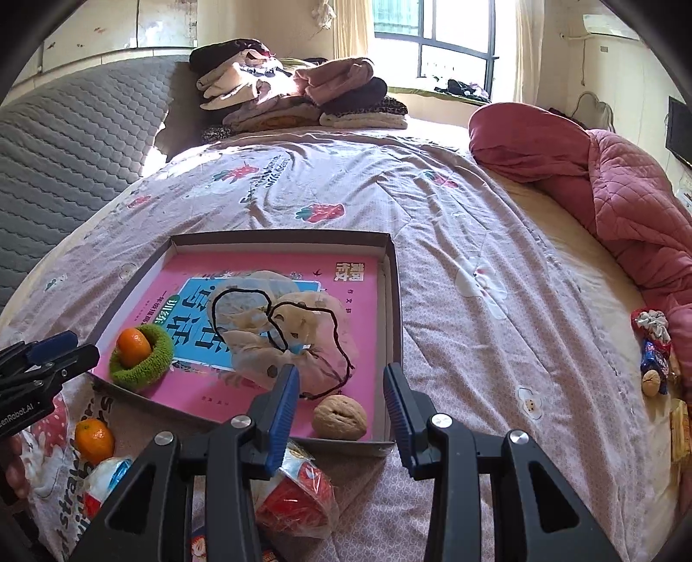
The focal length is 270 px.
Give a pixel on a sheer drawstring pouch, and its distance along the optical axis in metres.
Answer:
[286, 333], 0.180 metres

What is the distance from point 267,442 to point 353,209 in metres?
0.38

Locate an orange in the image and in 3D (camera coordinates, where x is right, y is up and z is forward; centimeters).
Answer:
(133,346), at (-18.3, -3.8, 17.6)

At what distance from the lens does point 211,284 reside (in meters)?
0.28

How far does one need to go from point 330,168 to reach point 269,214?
0.21 m

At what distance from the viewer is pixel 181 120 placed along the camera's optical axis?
2.731 ft

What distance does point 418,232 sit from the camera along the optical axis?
347mm

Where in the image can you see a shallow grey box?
[392, 303]

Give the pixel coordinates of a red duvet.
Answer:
[606, 190]

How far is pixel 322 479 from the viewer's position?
11.3 cm

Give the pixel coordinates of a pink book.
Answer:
(259,264)

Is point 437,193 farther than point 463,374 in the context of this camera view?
Yes

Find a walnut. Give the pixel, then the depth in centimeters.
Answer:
(341, 417), 14.4 centimeters

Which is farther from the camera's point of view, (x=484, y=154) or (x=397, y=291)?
(x=484, y=154)

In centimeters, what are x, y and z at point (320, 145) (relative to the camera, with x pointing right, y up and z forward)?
(-6.3, 43.5, 64.4)

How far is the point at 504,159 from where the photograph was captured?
54.8 cm

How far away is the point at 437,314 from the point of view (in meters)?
0.24

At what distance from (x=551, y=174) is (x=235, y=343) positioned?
76.1 centimetres

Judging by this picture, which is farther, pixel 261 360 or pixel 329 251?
pixel 329 251

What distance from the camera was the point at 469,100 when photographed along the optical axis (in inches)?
73.80

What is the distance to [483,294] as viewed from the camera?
10.05 inches

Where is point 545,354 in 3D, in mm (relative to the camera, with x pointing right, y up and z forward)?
(193, -49, 197)

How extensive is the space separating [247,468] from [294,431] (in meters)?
0.11
